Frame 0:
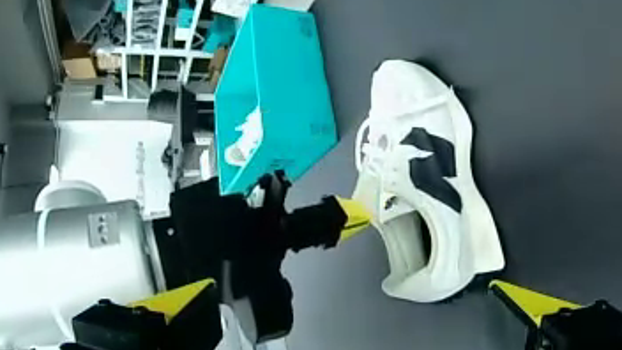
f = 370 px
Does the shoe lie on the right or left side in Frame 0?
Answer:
right
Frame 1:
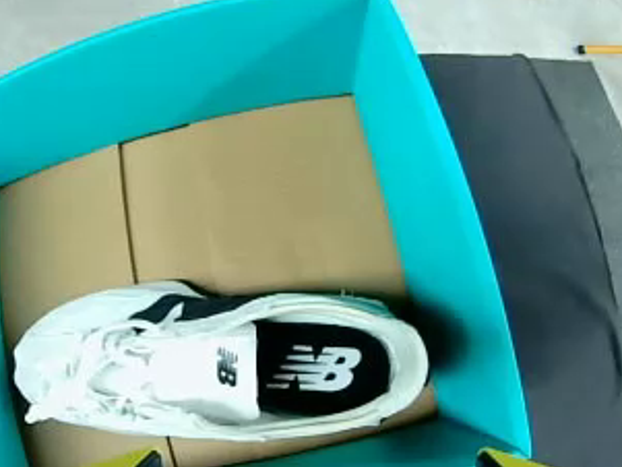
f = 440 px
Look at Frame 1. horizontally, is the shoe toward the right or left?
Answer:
left
